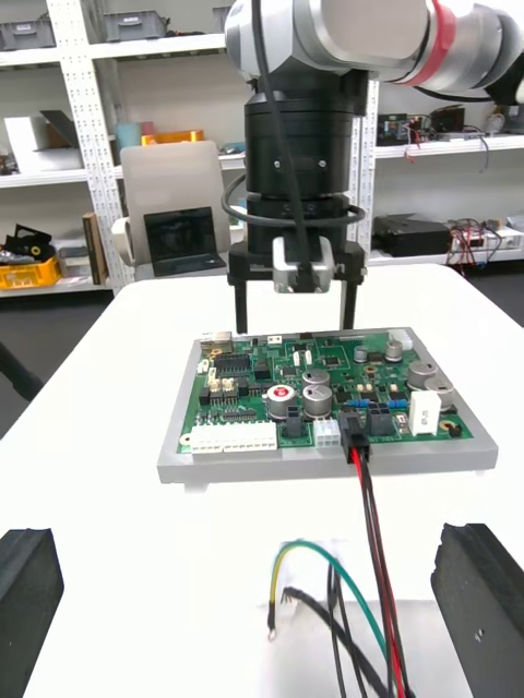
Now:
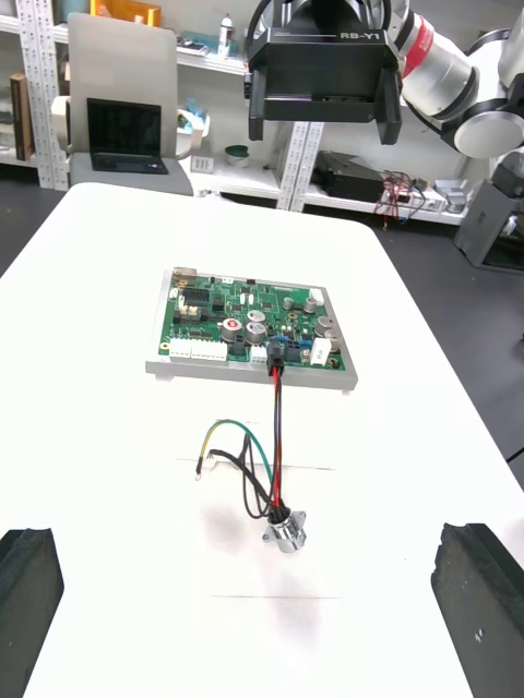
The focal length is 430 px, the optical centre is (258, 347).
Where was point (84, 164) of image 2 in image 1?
[147, 273]
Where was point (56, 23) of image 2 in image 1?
[116, 164]
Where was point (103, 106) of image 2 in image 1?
[158, 219]
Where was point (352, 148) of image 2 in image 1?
[407, 208]
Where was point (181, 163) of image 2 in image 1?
hidden
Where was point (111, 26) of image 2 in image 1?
[158, 150]
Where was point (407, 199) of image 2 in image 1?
[481, 242]
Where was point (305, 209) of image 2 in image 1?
hidden
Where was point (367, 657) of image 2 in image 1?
out of view
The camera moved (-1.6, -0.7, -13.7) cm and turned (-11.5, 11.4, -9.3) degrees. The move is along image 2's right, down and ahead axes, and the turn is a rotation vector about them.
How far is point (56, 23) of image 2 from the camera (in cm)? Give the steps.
Match in image 1: (116, 164)
Lens distortion: too large to triangulate
Estimated depth: about 197.8 cm
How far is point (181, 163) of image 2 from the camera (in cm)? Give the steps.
Match in image 1: hidden, so can't triangulate
Estimated depth: about 207.4 cm
